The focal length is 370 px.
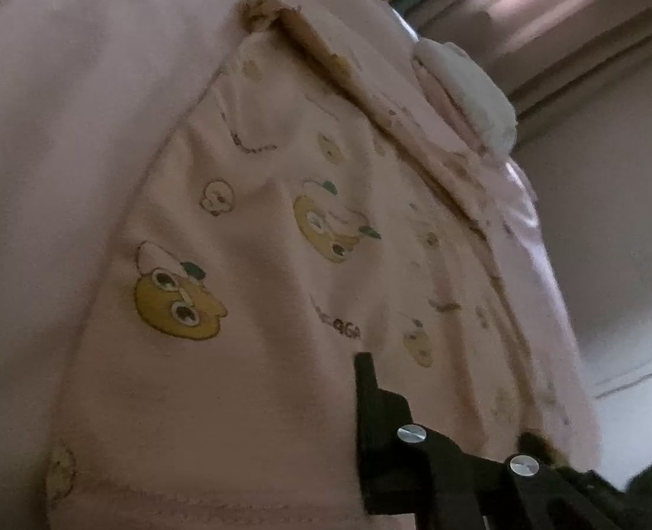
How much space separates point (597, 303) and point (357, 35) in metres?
1.125

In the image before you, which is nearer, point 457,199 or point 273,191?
point 273,191

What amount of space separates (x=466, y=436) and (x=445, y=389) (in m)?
0.023

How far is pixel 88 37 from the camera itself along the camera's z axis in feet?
0.314

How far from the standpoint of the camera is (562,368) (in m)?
0.431

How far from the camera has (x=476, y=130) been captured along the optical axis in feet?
1.938

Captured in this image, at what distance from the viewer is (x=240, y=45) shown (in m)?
0.177

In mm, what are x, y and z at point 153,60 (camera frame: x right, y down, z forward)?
(-71, -82, 119)

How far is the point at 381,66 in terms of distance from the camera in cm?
47.0

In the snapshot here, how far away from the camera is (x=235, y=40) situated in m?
0.183

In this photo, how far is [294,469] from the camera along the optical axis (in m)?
0.067

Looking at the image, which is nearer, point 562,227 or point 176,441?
point 176,441

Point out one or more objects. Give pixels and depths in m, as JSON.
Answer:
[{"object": "printed garment", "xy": [298, 291], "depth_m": 0.105}]

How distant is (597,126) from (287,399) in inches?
69.09

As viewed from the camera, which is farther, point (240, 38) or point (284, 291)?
point (240, 38)

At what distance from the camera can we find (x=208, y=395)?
0.229 feet

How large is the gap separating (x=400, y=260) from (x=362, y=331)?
0.202 ft

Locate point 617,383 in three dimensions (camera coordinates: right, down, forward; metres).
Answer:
(0.912, 0.373, 0.831)
